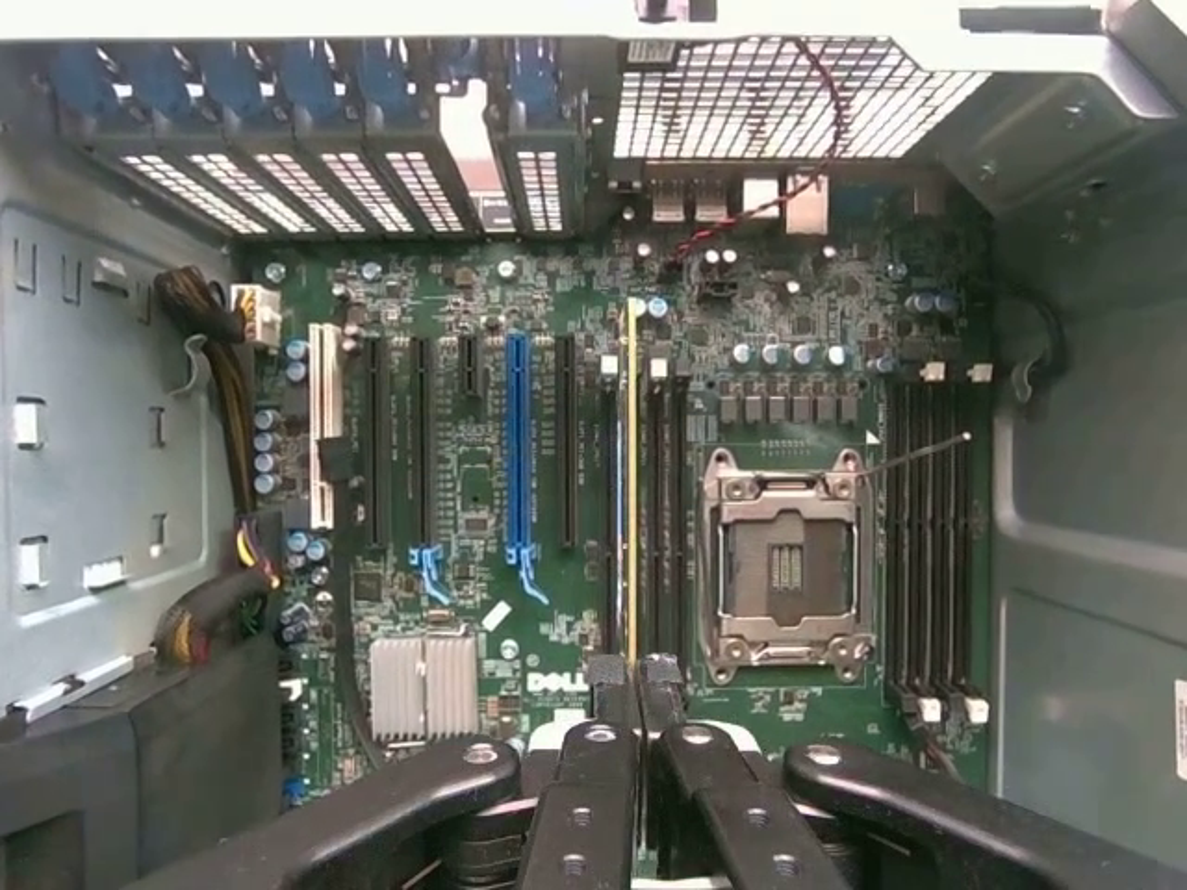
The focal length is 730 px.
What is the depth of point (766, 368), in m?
0.32
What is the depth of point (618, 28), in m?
0.17
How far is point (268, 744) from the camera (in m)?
0.29
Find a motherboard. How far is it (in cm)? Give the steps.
Position in the image: (739, 505)
Opposite edges: (263, 499), (988, 485)
Size in the image = √((988 − 263)² + (499 − 485)²) = 725 px
Actual size ≈ 32.2 cm
Depth = focal length × actual size ÷ size in the image = 730 × 32.2 ÷ 725 = 32.4 cm
